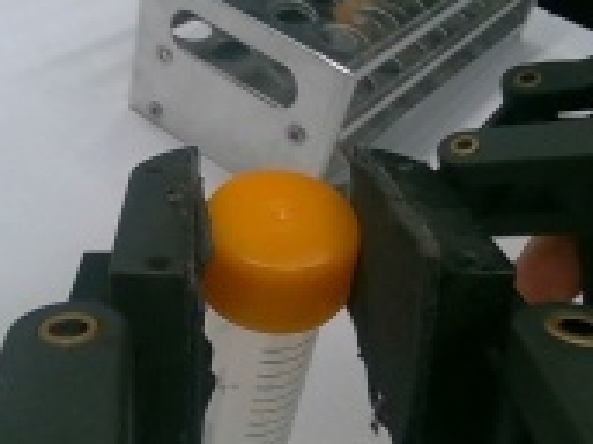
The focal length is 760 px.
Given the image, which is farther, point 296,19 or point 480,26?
point 480,26

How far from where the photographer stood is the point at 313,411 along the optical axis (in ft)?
0.830

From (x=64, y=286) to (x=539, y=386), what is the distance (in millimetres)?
222

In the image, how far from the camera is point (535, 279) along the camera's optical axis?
0.163m

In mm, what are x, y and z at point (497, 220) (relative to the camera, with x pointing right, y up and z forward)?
(38, 0, 150)

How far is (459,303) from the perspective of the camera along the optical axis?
0.080 m

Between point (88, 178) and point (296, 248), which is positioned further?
point (88, 178)

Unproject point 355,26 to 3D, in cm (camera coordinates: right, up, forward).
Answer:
(2.2, 7.6, 29.6)

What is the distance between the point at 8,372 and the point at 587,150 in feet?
0.364

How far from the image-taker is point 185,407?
0.079 metres

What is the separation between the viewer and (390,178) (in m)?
0.099

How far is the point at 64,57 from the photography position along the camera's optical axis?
1.199 feet

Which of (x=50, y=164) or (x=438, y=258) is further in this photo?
(x=50, y=164)

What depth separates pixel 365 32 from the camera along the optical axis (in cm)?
29.3

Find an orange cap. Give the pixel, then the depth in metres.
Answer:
[279,244], 0.096 metres

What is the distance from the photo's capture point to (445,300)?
0.080m

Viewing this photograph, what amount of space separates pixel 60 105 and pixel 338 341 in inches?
6.60

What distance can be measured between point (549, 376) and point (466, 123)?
34.5cm
